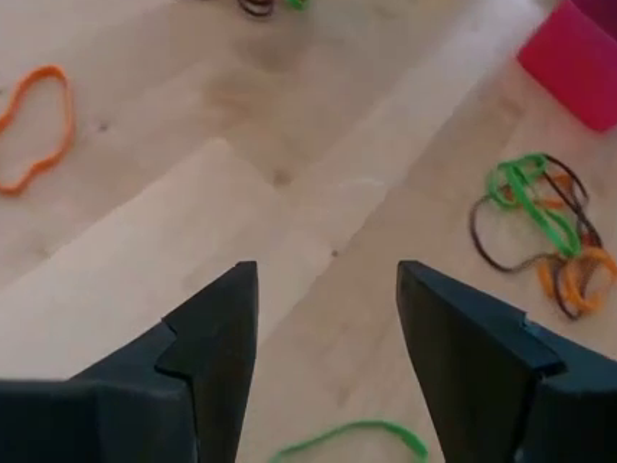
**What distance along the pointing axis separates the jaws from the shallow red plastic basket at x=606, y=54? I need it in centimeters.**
31.9

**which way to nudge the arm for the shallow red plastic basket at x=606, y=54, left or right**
right

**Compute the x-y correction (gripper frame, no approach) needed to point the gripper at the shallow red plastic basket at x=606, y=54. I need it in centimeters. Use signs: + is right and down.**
(26.2, -4.5)

